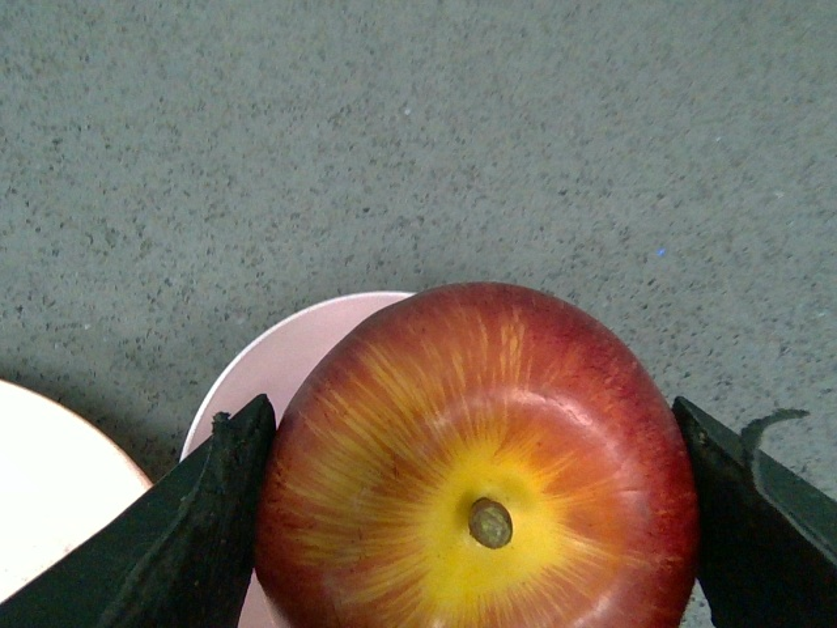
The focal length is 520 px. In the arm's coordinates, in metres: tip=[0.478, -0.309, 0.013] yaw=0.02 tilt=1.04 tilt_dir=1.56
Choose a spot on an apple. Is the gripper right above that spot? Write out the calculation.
Apple: pixel (478, 458)
Going straight down, the gripper lands at: (470, 416)
Gap right in the image ≈ -0.003 m
Gap up in the image ≈ -0.015 m
Image right, in the arm's axes = (cos(yaw), sin(yaw)) = (cos(0.02), sin(0.02)) = (1.000, 0.020)
Image up, in the arm's axes = (-sin(yaw), cos(yaw)) = (-0.020, 1.000)
Move = gap right × image right + gap up × image up = -0.003 × (1.000, 0.020) + (-0.015) × (-0.020, 1.000) = (-0.003, -0.015) m
Target = tip + move = (0.478, -0.309) + (-0.003, -0.015) = (0.475, -0.324) m
Distance to move = √((-0.003)² + (-0.015)²) = 0.015 m
Lined up (within 0.02 m)? 0.015 < 0.02, so yes
